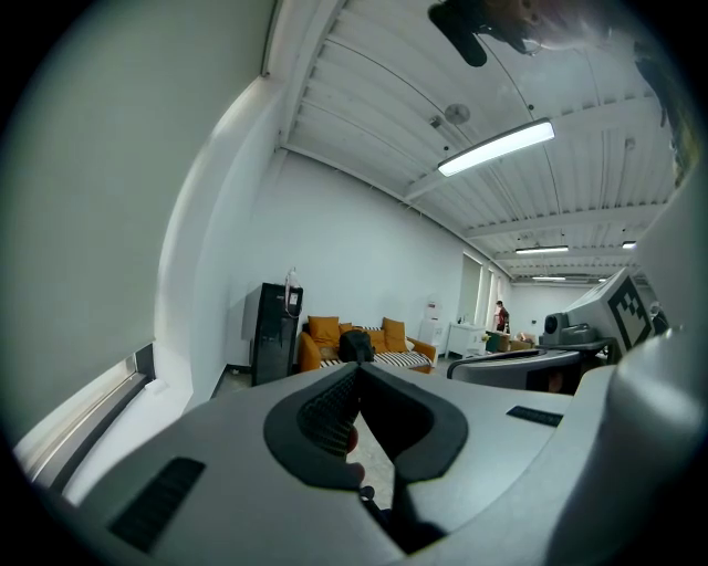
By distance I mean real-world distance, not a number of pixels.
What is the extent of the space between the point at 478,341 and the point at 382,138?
4.01 metres

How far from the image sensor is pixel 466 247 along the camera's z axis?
3.45 meters

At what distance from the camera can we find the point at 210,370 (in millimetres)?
935

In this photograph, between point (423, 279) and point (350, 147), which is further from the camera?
point (423, 279)

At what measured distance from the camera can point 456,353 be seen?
299.9 cm

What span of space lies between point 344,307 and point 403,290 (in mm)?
998

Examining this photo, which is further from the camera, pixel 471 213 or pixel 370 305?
pixel 471 213

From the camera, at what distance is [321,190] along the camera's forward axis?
190.7 cm

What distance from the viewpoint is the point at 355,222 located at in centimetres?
213.1

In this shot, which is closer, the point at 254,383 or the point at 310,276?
the point at 254,383

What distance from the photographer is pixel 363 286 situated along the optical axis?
7.205ft

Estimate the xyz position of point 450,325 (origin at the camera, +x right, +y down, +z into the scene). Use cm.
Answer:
(202.5, 93.0, 319.3)

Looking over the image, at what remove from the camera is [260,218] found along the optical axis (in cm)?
159.8

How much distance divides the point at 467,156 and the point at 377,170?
49.08 inches

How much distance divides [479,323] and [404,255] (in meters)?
3.35

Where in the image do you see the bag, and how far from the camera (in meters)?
(355,345), 1.515 meters

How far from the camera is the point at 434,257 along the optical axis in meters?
2.86

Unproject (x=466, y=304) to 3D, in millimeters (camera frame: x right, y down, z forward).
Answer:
(2622, 541, 3500)
